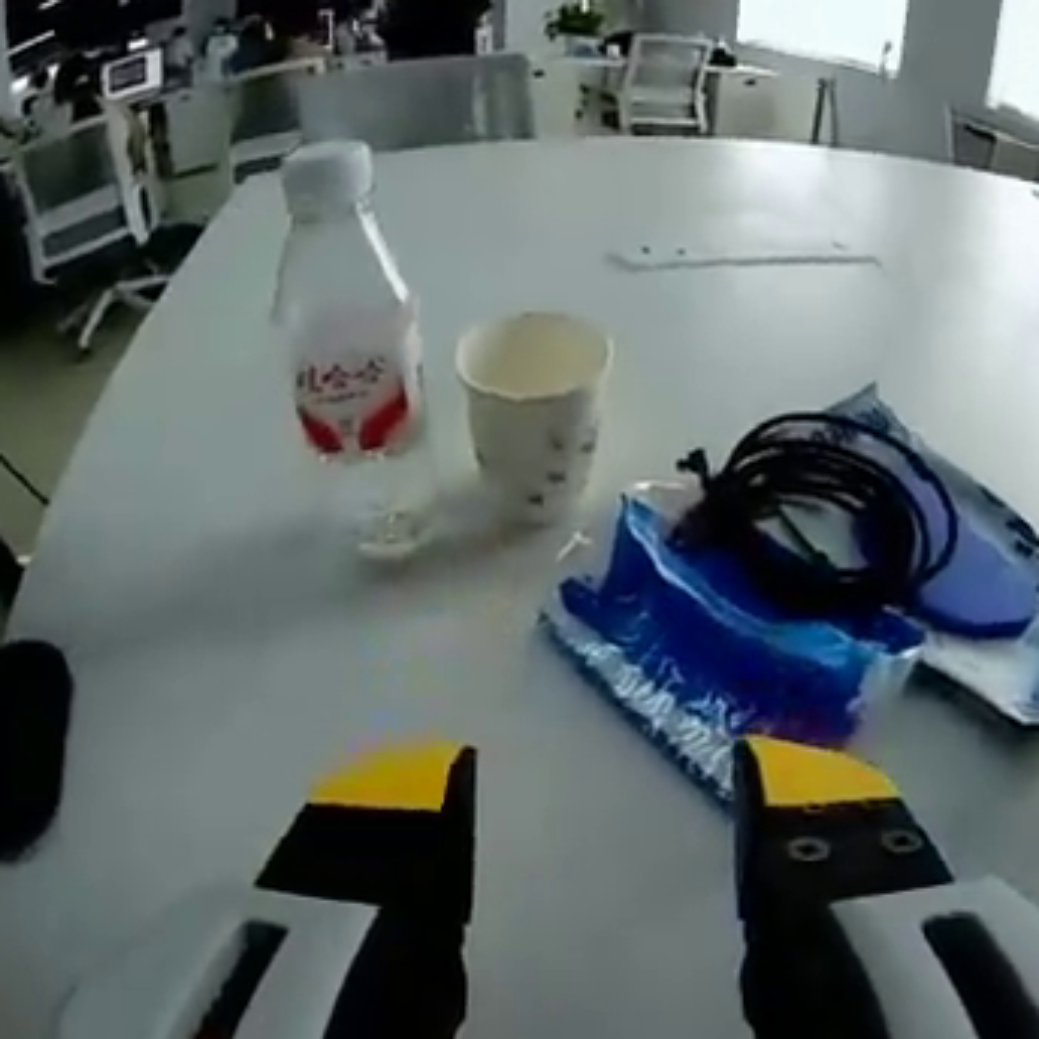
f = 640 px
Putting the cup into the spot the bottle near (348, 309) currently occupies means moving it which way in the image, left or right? Left.
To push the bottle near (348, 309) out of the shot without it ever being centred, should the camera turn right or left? Right.
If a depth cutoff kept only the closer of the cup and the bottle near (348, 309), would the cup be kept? No.
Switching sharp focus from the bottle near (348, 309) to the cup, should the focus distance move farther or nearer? Farther.
